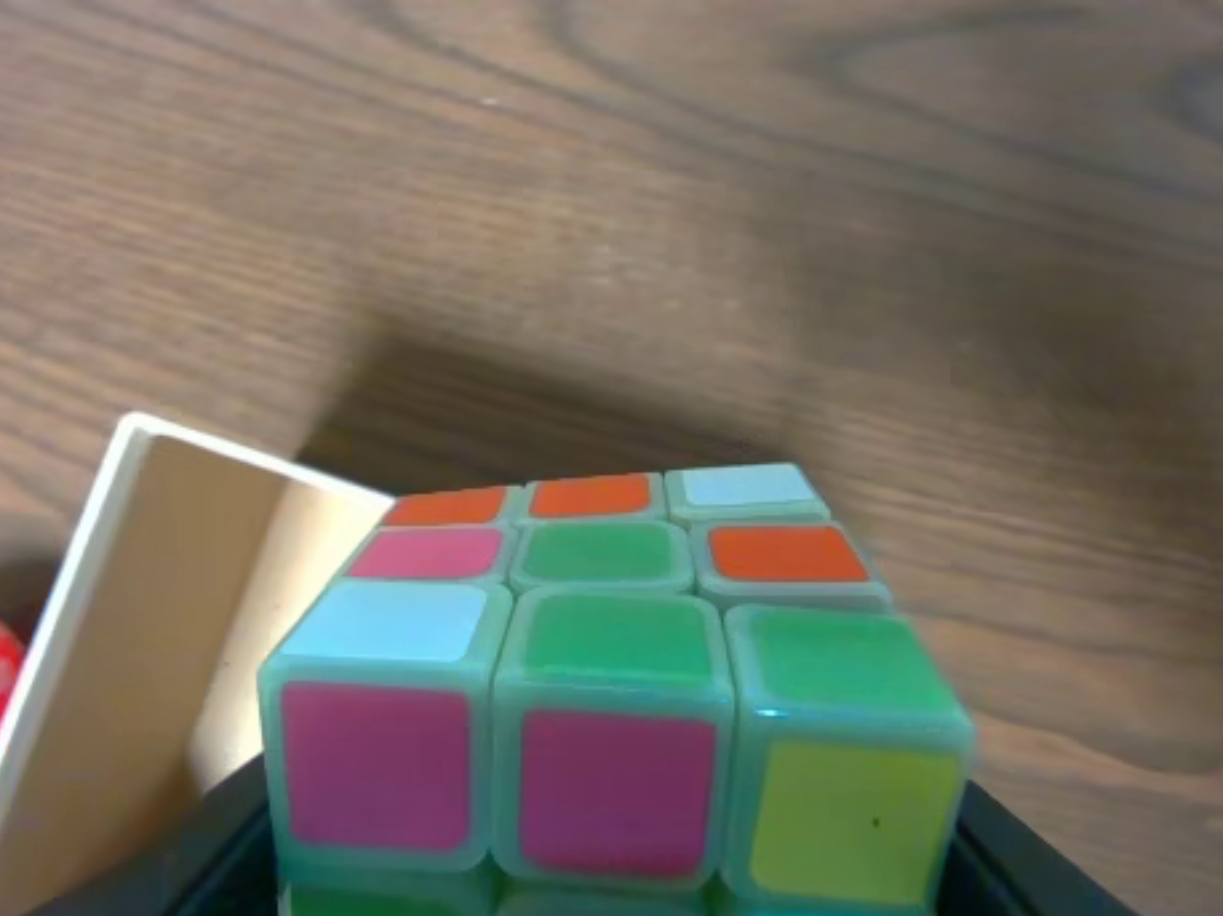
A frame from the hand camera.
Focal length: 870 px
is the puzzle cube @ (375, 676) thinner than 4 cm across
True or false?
True.
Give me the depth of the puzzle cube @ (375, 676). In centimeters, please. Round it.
7 cm.
